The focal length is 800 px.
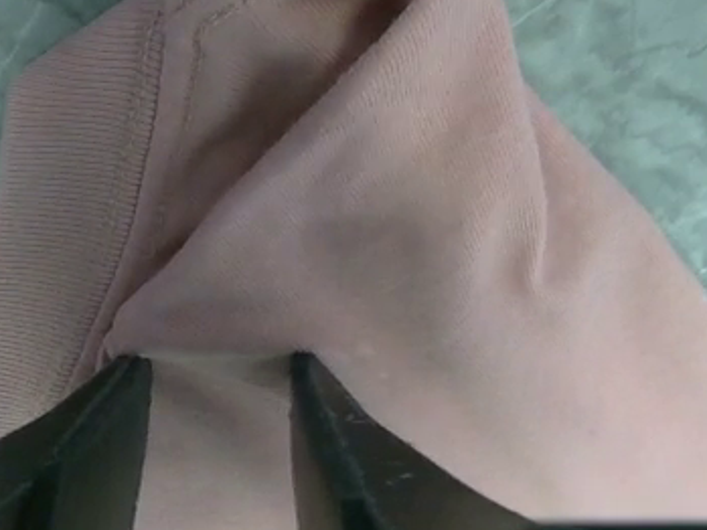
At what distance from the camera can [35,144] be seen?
4.68 inches

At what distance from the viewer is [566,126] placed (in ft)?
0.494

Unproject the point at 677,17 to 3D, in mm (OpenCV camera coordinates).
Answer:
(56, -43, 146)

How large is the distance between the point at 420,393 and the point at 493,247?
0.120ft

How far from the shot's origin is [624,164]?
0.160m

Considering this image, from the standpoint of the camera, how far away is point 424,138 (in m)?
0.138

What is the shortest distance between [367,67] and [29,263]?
0.213ft

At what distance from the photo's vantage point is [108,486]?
114 millimetres

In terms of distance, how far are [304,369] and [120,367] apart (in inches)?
1.21

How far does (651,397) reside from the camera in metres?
0.195

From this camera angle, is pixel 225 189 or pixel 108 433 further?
pixel 225 189

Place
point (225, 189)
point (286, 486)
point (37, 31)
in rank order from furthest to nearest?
point (286, 486)
point (225, 189)
point (37, 31)

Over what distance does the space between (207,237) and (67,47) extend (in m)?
0.039

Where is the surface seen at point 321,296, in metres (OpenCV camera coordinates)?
(-0.006, 0.006, 0.150)

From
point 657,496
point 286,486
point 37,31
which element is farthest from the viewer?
point 657,496

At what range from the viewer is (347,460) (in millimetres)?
92

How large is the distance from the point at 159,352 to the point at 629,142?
9.7cm

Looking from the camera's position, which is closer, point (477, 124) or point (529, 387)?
point (477, 124)

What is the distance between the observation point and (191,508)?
6.67 inches

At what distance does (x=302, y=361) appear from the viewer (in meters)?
0.140

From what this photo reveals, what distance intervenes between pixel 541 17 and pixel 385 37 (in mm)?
29

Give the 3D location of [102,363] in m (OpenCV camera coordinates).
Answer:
(-0.046, 0.018, 0.142)

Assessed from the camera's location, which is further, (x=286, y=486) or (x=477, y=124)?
(x=286, y=486)
